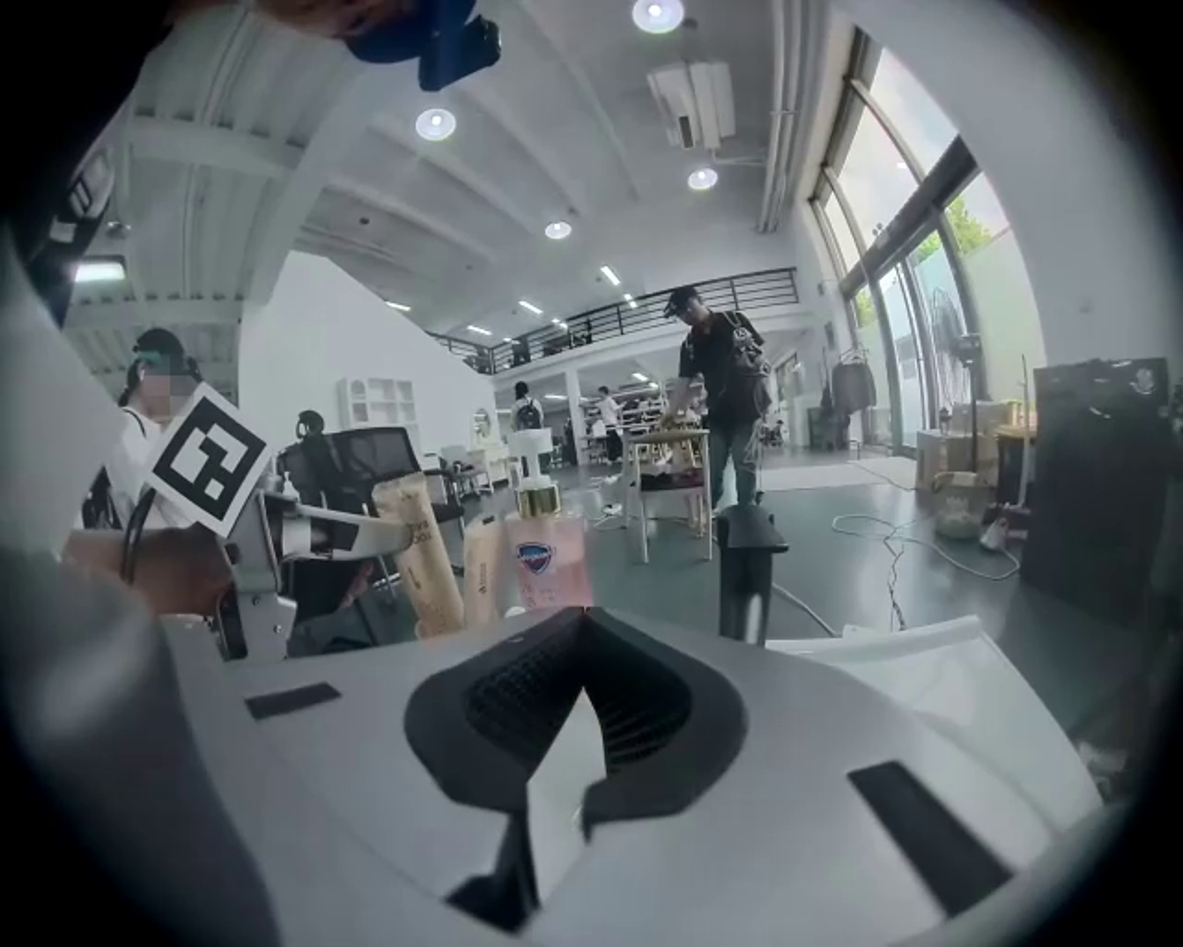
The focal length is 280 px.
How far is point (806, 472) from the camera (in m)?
2.77
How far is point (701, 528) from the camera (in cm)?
169.1
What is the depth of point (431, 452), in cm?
380.9
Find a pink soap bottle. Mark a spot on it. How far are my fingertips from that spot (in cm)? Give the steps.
Where the fingertips would meet: pixel (572, 603), depth ≈ 10.7 cm
Pink soap bottle: pixel (544, 533), depth ≈ 23.2 cm
Ahead = object depth − fingertip depth = 23.2 − 10.7 = 12.5 cm
Right of the fingertips ≈ -3.1 cm
Down from the fingertips ≈ 0.0 cm
Distance = √(ahead² + right² + down²) = √(12.5² + (-3.1)² + 0.0²) = 12.9 cm
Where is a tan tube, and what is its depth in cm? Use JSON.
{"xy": [400, 502], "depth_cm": 21.0}
